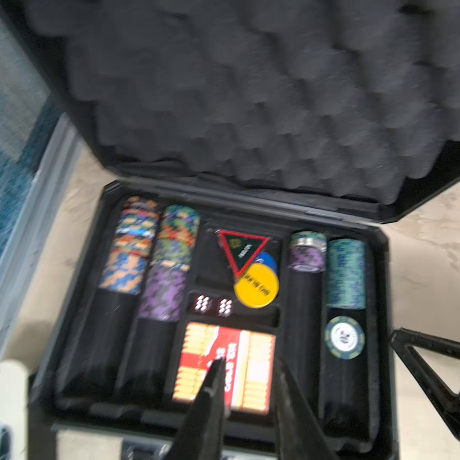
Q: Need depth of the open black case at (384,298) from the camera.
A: 27.1 cm
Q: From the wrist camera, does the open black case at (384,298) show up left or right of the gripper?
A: right
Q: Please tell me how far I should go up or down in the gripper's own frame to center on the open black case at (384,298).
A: 9.9 cm down
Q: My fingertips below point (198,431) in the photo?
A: no
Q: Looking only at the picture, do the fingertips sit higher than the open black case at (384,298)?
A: no
